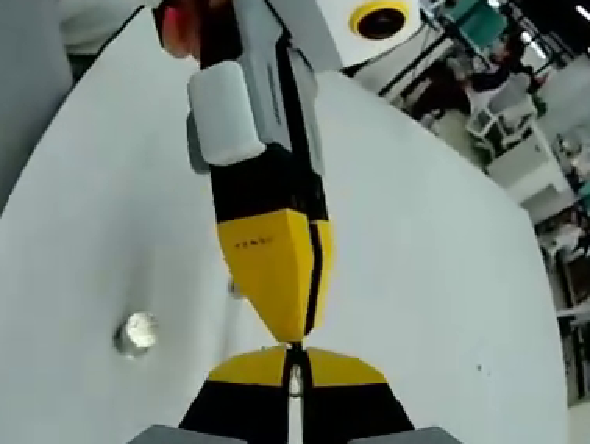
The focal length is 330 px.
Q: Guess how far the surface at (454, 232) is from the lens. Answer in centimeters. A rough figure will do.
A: 52
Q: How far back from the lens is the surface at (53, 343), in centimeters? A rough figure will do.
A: 17
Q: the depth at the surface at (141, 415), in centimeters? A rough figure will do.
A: 18
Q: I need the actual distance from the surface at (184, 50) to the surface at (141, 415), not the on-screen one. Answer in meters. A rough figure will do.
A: 0.23
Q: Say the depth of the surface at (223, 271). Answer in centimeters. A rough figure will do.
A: 27
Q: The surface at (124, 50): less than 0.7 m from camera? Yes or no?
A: Yes
